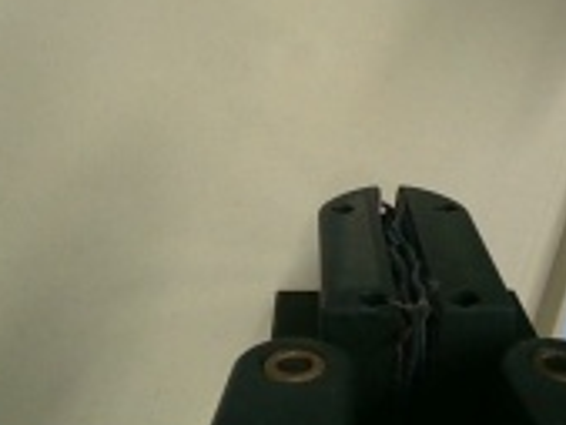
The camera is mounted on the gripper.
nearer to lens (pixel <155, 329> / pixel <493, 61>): pixel <155, 329>
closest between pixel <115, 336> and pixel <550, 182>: pixel <115, 336>
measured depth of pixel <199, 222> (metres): 0.250
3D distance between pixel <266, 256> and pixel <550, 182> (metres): 0.120
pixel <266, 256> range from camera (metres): 0.252
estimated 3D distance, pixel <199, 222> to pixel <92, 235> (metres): 0.035
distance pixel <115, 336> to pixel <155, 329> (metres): 0.013
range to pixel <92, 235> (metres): 0.241
